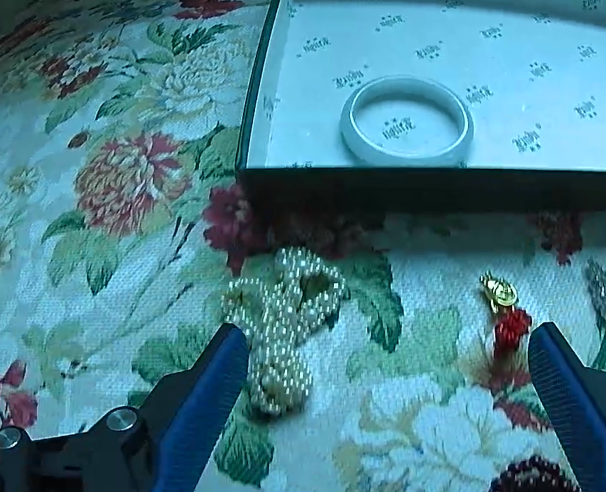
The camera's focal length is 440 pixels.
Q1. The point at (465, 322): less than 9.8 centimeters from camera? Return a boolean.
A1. false

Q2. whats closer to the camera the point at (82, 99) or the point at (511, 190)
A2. the point at (511, 190)

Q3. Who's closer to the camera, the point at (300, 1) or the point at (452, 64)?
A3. the point at (452, 64)

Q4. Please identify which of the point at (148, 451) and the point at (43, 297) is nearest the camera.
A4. the point at (148, 451)

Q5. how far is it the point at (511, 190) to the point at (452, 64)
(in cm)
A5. 11.6 centimeters

